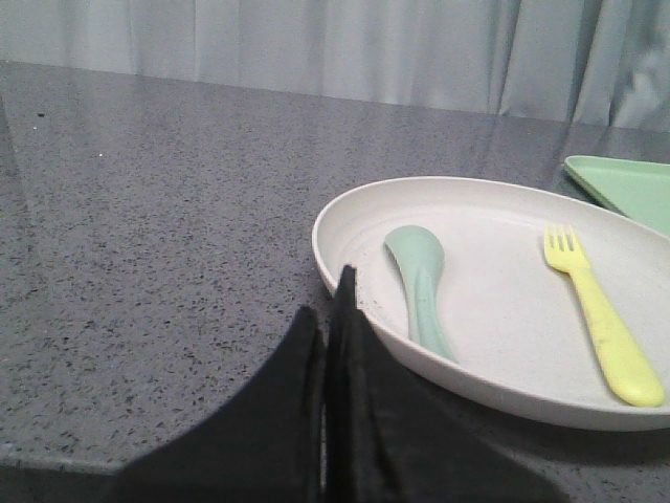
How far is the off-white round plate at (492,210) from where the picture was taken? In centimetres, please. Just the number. 37
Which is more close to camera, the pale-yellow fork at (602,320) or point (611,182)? pale-yellow fork at (602,320)
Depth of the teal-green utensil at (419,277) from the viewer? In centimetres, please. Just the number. 28
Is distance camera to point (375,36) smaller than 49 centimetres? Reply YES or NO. NO
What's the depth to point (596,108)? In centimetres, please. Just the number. 75
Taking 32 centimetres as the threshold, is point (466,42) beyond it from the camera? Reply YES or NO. YES
